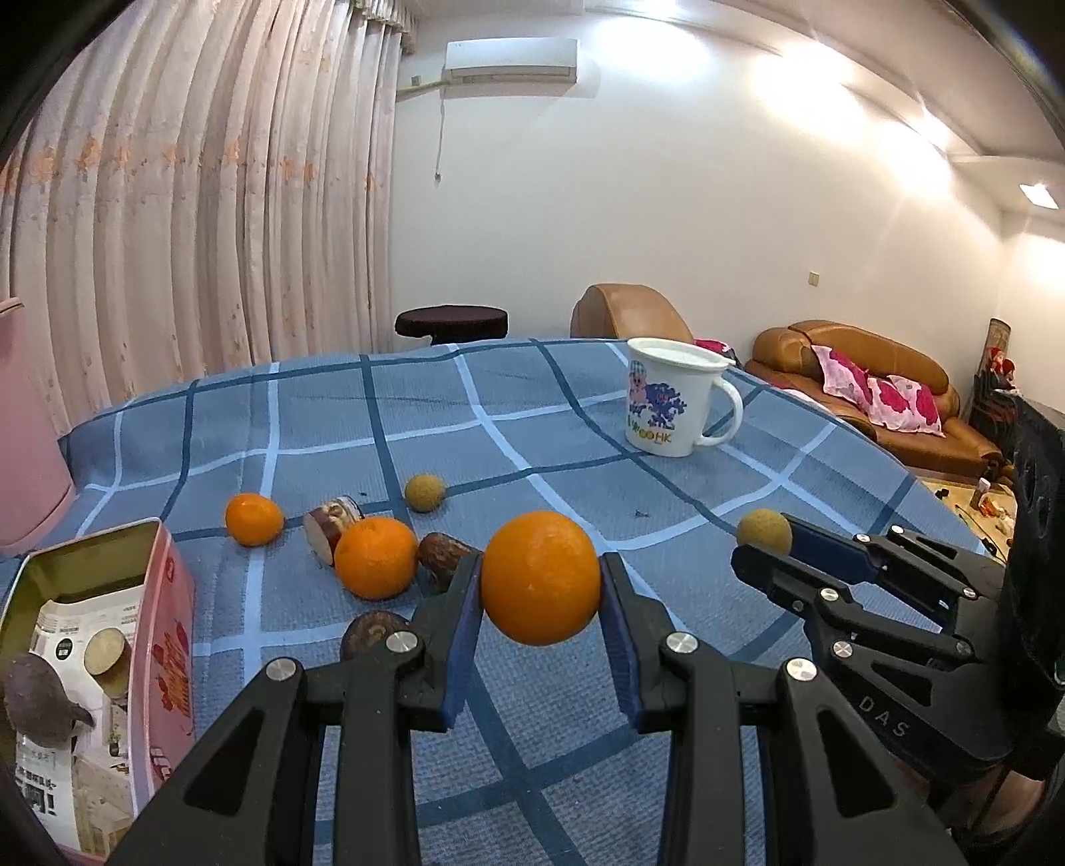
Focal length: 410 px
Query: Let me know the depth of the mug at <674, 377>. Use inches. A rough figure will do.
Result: 13
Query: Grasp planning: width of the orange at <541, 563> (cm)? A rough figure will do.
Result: 3
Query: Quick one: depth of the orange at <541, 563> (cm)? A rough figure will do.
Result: 10
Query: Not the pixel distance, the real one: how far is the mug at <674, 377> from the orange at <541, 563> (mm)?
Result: 278
